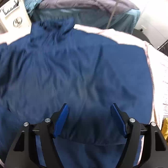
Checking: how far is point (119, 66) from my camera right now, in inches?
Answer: Approx. 5.9 in.
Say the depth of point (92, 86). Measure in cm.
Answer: Approx. 15.4 cm.
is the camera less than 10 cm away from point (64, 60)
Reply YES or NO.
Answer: NO.
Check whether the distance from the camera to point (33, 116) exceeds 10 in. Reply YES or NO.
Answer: NO.
